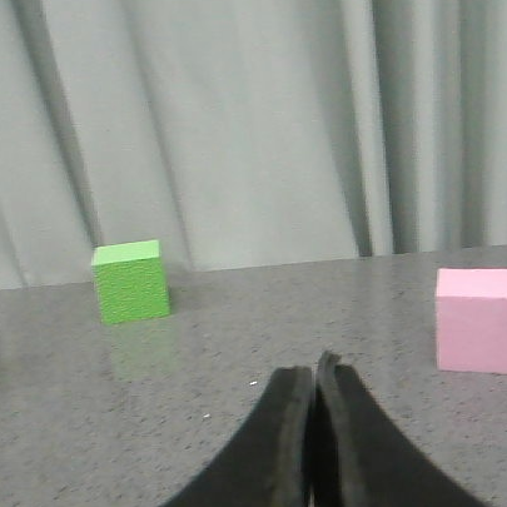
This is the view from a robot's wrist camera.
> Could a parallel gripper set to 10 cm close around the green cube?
yes
